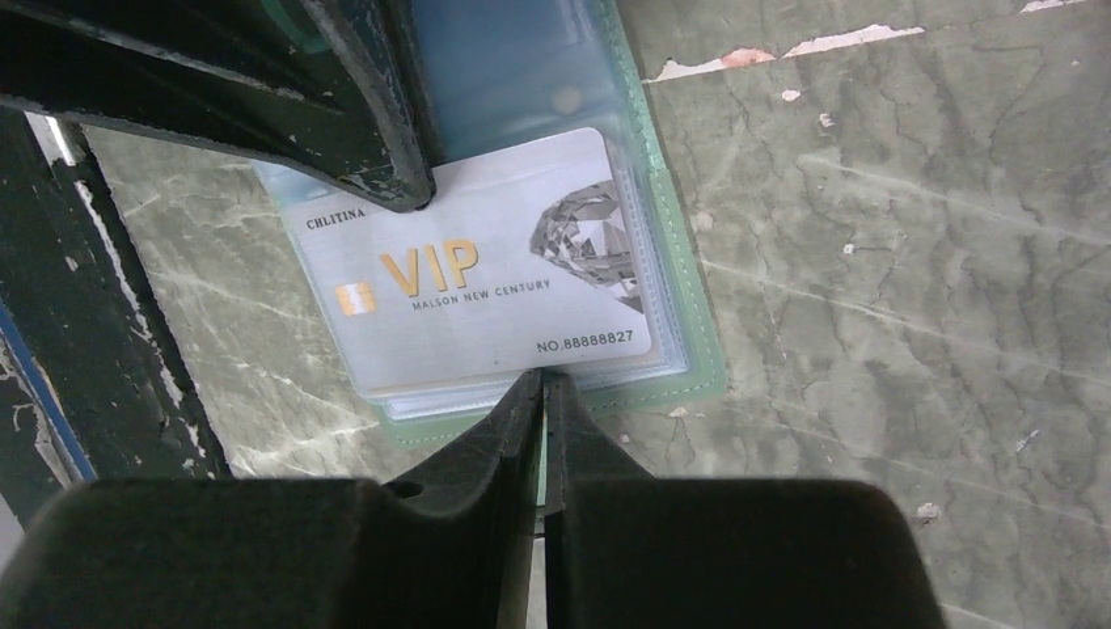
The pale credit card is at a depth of 147 mm.
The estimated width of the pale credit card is 55 mm.
